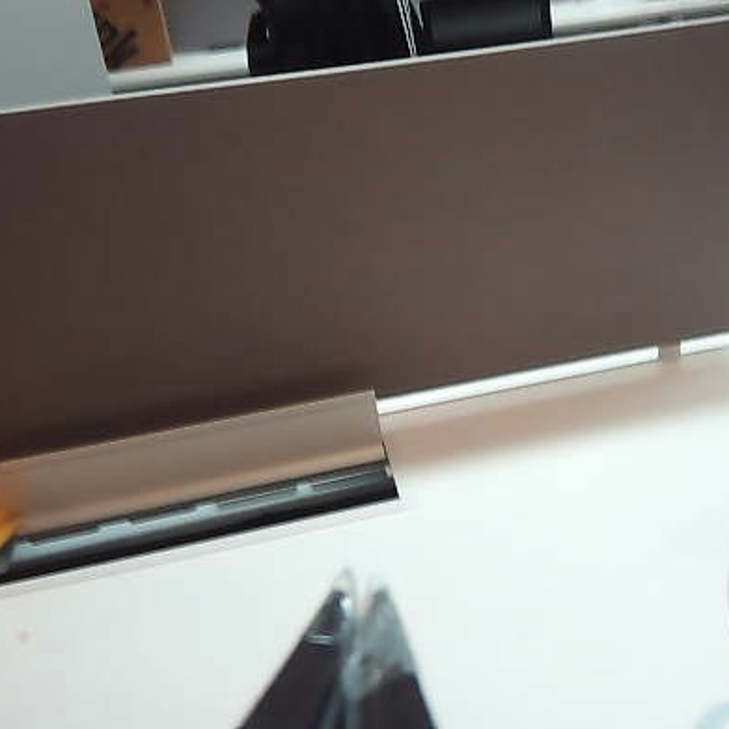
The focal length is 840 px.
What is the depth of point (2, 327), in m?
0.71
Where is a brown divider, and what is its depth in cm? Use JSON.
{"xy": [295, 237], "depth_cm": 73.6}
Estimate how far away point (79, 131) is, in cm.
66.3
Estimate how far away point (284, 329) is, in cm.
76.8
